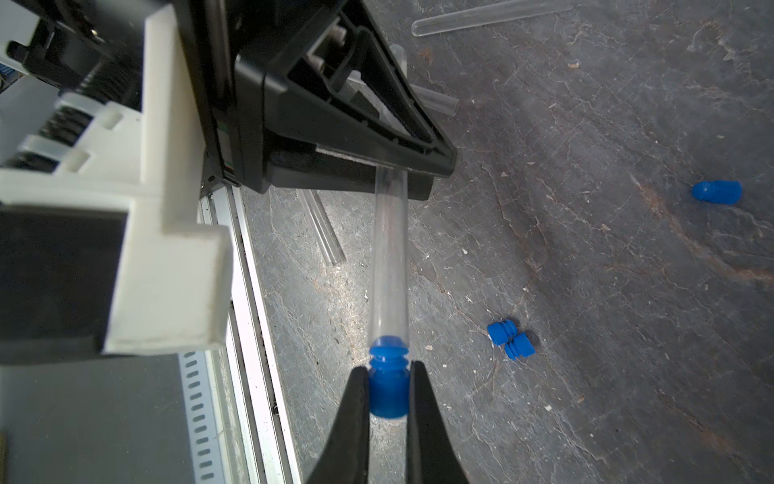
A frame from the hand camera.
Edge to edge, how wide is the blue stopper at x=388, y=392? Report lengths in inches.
approximately 0.5 inches

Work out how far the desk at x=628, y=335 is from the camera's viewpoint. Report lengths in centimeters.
approximately 21.1 centimeters

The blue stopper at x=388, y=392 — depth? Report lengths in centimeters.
approximately 8.7 centimeters

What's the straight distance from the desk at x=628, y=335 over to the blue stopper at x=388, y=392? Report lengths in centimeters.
approximately 22.9 centimeters

